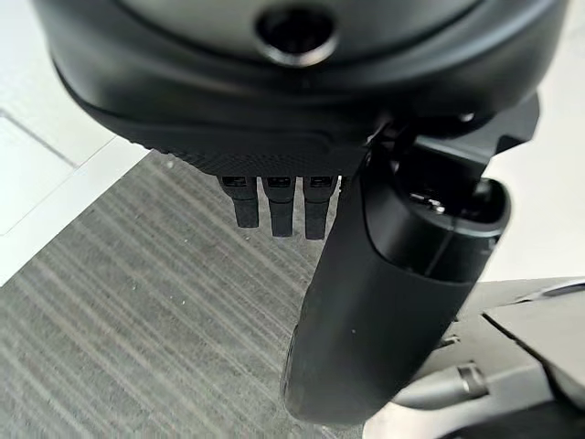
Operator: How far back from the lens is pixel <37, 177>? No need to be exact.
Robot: 474 millimetres.
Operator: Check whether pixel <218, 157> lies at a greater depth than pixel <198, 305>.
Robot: No.
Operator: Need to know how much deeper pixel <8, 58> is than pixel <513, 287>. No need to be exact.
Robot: 225 millimetres.
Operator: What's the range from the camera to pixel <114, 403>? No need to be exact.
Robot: 520 millimetres.
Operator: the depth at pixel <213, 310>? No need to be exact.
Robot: 571 millimetres.
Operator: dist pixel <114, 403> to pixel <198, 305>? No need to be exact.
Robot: 227 millimetres.
